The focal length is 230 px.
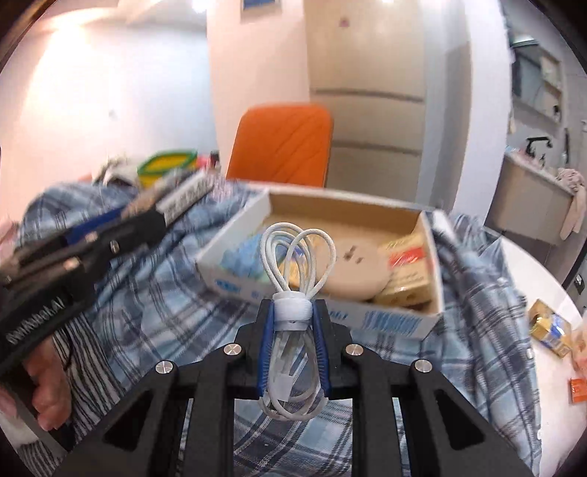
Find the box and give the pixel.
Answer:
(330, 316)

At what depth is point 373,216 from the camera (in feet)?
1.048

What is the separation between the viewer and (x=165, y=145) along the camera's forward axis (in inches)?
96.06

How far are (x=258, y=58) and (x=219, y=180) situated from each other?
54.25 inches

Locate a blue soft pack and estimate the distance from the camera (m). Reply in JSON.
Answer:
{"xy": [237, 262], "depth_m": 0.229}

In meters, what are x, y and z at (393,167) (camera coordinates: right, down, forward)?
(0.458, -0.330, 0.945)

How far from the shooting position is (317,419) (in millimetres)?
128

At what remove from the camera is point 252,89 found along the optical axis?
1.386 metres

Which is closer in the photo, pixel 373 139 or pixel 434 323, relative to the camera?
pixel 434 323

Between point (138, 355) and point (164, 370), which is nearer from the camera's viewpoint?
point (164, 370)

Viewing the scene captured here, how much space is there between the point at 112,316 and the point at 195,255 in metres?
0.148

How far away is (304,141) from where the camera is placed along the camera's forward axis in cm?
48.4

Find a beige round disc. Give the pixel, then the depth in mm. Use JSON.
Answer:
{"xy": [361, 266], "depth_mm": 210}

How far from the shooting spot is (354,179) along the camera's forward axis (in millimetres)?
1046

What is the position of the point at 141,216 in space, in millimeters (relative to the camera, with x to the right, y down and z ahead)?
(-86, -13, 109)

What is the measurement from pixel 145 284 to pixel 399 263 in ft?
0.971

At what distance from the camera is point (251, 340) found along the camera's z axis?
0.277ft

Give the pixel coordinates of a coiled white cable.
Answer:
(297, 264)

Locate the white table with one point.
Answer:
[530, 271]

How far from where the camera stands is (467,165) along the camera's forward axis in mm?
845

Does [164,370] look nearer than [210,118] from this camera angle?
Yes

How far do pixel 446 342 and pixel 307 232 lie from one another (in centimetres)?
17.1
